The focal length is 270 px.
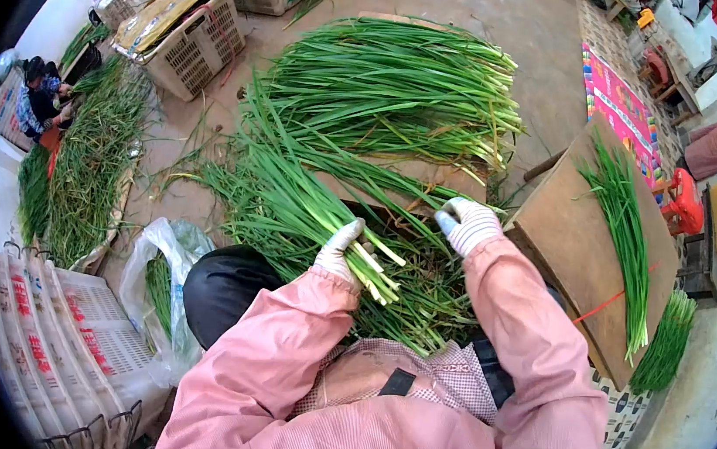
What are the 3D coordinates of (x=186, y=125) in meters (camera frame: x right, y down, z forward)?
(-0.739, -0.406, 0.911)

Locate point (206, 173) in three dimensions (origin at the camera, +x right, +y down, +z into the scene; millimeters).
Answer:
(-549, -177, 844)

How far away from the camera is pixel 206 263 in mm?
357

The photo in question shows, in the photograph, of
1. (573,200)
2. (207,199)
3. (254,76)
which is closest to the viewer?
(573,200)

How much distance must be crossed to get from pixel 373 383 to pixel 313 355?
98mm

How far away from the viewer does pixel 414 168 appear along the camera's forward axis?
0.47m

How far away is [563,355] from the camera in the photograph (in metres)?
0.21

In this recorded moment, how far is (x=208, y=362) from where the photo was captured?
238mm

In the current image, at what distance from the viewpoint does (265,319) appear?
0.991 feet

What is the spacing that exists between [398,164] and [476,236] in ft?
0.65

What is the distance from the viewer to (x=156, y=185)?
33.16 inches

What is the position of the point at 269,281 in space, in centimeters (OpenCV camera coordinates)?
(-14.6, 9.3, 41.5)

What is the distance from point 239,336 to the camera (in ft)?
0.93

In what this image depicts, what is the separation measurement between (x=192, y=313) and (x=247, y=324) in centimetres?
9.9

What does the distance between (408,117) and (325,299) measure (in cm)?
32.5

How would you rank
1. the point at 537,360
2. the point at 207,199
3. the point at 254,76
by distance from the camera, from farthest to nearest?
the point at 207,199, the point at 254,76, the point at 537,360

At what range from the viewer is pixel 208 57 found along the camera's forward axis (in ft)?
2.86

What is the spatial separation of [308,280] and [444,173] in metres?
0.30

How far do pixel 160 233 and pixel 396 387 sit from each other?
766 millimetres

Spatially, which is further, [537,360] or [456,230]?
[456,230]

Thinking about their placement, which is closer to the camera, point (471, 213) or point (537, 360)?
point (537, 360)

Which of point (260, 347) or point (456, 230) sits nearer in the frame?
point (260, 347)

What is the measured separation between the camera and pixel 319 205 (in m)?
0.40
